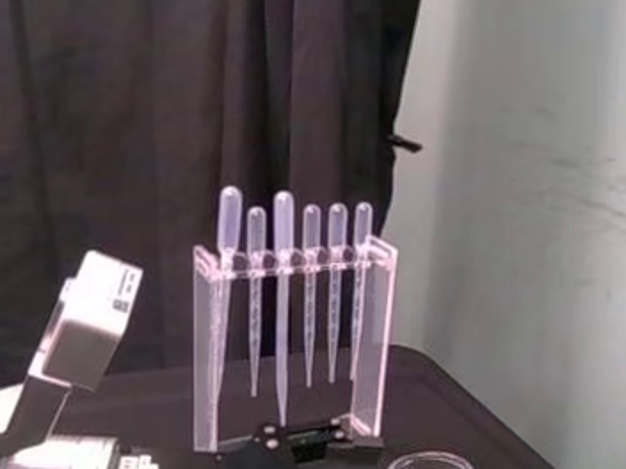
> From where this photo was taken, how far away is pixel (91, 36)? Use centimeters. Tell me briefly.
I'd estimate 111.1 cm.
> What distance separates pixel (242, 73) from the camera? Use centimeters. Tell me briefly.
Somewhere near 100.9 cm.
> Compute the depth of pixel (390, 432) in camera coordinates. Use centimeters. Tell me briefly.
Roughly 65.2 cm.
> If I'm looking through this camera, how far away is pixel (25, 16)? Use centimeters. Tell me briefly.
It's roughly 109.4 cm from the lens.
> Checking: how far is pixel (552, 320) from my camera right now? Use centimeters. Tell me briefly.
About 102.5 cm from the camera.
> Depth to pixel (518, 254), please. Use centimeters. Tell me briefly.
It's roughly 110.6 cm from the lens.
> From where this photo was taken, how far away is pixel (185, 391)? Use centimeters. Tell me briefly.
I'd estimate 70.9 cm.
> Report the point-to-point distance between pixel (518, 254) and pixel (25, 16). Use centimeters. Tell me briefly.
I'd say 83.3 cm.
